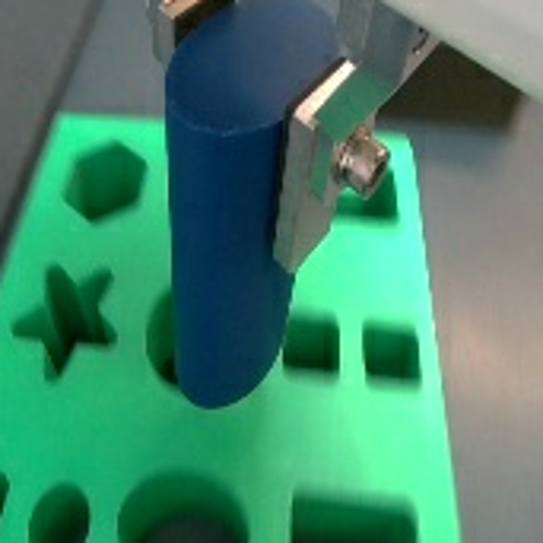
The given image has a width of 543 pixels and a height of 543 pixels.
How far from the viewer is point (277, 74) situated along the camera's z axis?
12.7cm

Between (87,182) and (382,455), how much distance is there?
8.72 inches

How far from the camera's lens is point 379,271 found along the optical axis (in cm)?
27.6

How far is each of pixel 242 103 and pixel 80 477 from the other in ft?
0.516

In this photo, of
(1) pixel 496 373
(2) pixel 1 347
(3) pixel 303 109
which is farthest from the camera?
(1) pixel 496 373

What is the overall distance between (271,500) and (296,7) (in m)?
0.149

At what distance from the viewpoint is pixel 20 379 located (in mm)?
233

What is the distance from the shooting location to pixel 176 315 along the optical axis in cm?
16.7

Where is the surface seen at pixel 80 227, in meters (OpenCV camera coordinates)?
(-0.111, -0.020, 0.280)

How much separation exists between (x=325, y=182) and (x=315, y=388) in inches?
5.46

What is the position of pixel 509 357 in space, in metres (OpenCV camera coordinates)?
(0.142, 0.039, 0.316)

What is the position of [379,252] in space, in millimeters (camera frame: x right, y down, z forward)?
(58, -8, 282)

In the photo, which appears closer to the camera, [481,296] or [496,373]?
[496,373]

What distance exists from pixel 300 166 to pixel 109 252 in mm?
182

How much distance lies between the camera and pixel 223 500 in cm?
22.5

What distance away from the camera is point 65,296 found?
0.906ft

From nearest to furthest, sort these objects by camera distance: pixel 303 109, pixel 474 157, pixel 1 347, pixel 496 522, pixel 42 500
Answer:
pixel 303 109, pixel 42 500, pixel 1 347, pixel 496 522, pixel 474 157

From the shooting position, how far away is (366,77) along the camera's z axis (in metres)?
0.107

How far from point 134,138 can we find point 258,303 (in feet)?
0.649

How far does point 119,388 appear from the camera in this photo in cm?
23.4

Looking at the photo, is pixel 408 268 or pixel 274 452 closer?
pixel 274 452

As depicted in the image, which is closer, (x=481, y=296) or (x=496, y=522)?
(x=496, y=522)

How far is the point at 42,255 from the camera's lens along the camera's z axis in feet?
0.881
